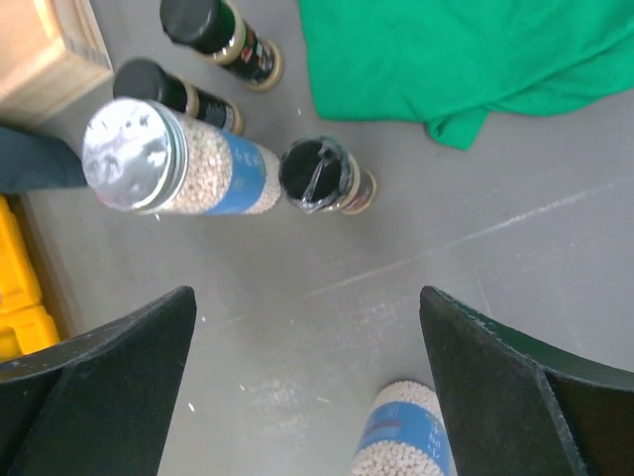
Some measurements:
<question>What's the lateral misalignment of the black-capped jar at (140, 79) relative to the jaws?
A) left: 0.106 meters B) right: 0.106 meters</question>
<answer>A</answer>
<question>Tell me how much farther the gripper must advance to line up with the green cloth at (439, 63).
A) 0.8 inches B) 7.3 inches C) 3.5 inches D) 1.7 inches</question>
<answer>B</answer>
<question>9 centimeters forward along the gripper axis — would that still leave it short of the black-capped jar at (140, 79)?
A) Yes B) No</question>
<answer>A</answer>
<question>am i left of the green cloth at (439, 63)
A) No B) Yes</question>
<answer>B</answer>
